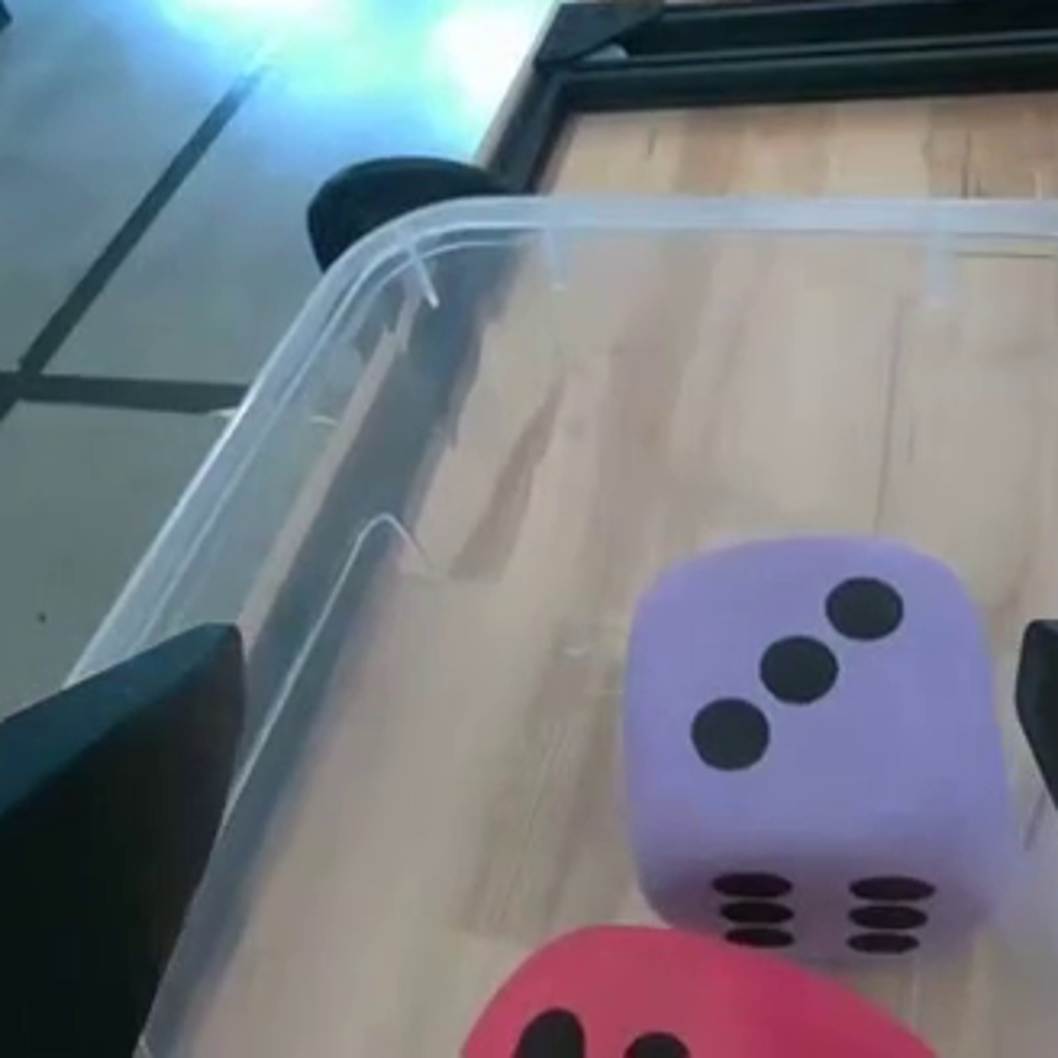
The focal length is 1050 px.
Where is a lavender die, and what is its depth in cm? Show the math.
Pixel: (824, 720)
Edges: (627, 771), (996, 738)
Size in the image = √((996 - 627)² + (771 - 738)²) = 370 px
Real size ≈ 7.6 cm
Distance from the camera = focal length × real size / size in the image = 1050 × 7.6 / 370 = 21.6 cm
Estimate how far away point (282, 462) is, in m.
0.22
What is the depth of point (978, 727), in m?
0.21
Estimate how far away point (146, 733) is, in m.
0.08
